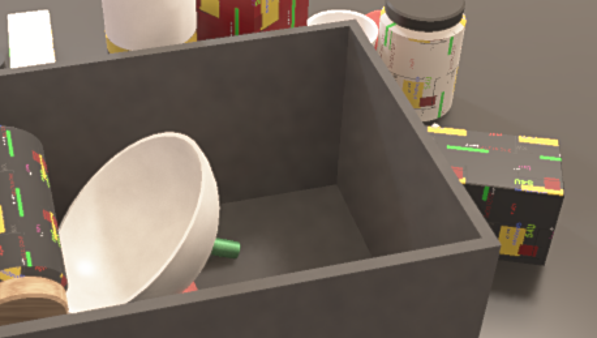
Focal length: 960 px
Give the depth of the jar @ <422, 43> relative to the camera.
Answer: around 877mm
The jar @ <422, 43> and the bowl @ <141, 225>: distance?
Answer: around 325mm
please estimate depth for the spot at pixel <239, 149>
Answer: around 807mm
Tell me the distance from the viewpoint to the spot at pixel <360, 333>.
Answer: around 595mm
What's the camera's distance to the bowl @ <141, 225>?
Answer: around 707mm
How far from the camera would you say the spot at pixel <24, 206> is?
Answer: around 616mm
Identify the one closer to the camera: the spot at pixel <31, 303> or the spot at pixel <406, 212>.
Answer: the spot at pixel <31, 303>
